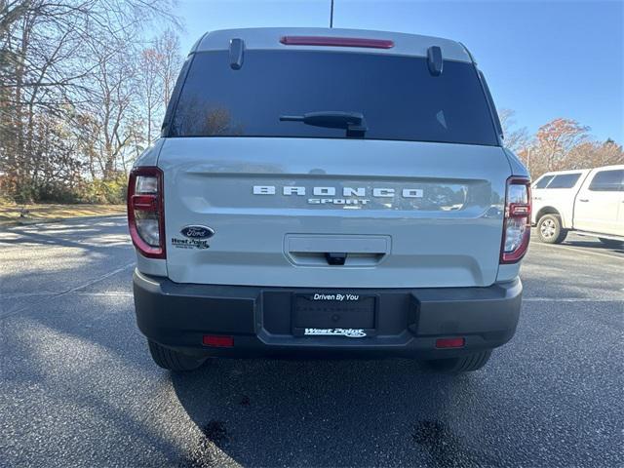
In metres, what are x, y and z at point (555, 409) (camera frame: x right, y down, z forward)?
(1.57, 1.14, 2.29)

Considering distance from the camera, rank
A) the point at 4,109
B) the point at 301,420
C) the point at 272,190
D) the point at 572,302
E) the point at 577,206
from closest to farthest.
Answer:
the point at 272,190
the point at 301,420
the point at 572,302
the point at 577,206
the point at 4,109

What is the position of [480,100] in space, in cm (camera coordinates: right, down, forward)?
(97, -77, 204)

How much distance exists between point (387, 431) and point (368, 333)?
0.68 meters

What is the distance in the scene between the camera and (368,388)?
245 cm

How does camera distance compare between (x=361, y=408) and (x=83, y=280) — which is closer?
(x=361, y=408)

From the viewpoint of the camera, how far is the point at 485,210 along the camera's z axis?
179cm

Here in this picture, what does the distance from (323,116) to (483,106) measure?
3.10 feet

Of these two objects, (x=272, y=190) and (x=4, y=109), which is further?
(x=4, y=109)

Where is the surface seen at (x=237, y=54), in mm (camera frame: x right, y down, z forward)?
(-429, -1036, 2041)

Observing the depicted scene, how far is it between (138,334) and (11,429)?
50.5 inches

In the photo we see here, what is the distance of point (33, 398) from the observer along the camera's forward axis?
2.27m

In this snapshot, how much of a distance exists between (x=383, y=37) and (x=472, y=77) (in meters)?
0.59

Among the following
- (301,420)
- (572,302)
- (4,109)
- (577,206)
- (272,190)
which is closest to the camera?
(272,190)

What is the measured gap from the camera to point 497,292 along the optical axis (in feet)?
6.07

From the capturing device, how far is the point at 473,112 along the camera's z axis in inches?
79.1

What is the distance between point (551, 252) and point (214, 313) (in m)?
9.09

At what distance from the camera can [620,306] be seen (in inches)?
173

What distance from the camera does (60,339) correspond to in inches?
123

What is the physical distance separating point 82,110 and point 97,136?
6.49ft

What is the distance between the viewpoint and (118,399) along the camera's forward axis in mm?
2273

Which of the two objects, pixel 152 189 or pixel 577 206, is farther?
pixel 577 206

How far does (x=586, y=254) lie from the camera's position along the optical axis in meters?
8.23
